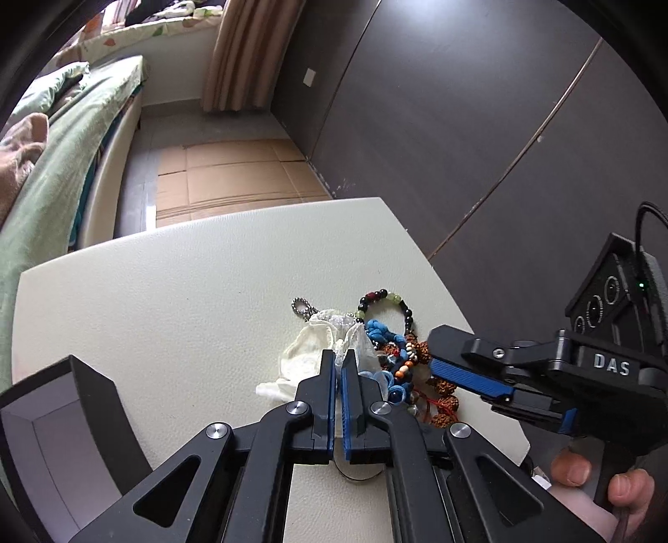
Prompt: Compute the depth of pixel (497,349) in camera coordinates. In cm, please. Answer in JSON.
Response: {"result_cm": 9.9}

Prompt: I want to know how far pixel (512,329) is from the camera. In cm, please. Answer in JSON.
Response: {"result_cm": 49.7}

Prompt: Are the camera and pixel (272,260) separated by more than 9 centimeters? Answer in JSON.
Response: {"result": true}

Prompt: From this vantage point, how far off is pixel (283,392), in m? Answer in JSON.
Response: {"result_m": 0.139}

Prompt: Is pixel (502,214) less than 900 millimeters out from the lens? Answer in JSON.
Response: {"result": true}

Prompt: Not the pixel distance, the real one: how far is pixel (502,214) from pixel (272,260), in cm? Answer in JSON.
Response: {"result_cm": 51.1}

